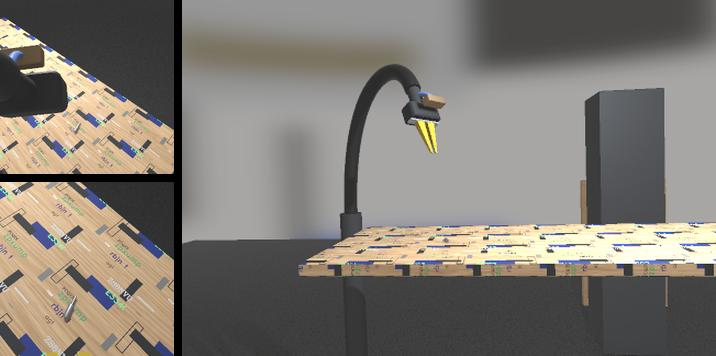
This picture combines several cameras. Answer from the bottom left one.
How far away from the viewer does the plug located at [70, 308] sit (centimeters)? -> 40 cm.
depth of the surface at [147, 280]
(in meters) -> 0.47 m.
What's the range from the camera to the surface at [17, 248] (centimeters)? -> 44 cm.
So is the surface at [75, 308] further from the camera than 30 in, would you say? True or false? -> False.
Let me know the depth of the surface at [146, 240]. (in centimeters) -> 51 cm.
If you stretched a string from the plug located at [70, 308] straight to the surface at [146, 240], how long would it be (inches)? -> 9 in.
